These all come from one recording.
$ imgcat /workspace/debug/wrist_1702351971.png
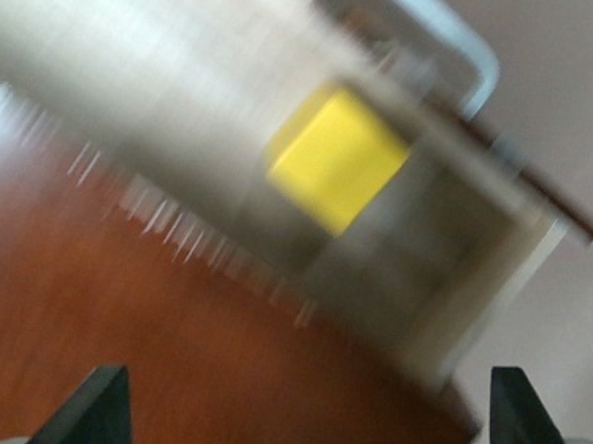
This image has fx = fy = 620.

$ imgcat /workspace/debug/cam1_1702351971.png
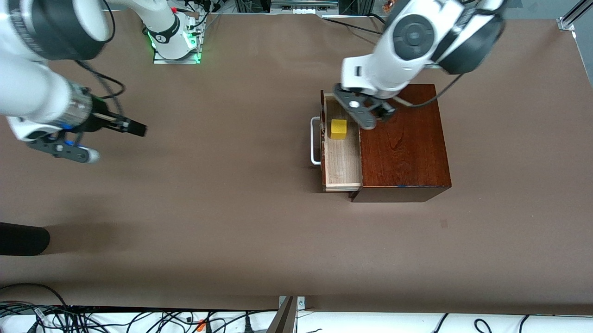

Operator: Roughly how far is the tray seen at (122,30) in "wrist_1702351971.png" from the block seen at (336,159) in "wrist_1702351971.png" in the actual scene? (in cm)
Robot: It comes to 12.5 cm.
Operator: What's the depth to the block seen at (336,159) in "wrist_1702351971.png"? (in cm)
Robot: I'd say 30.8 cm.
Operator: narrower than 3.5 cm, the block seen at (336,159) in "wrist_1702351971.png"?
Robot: no
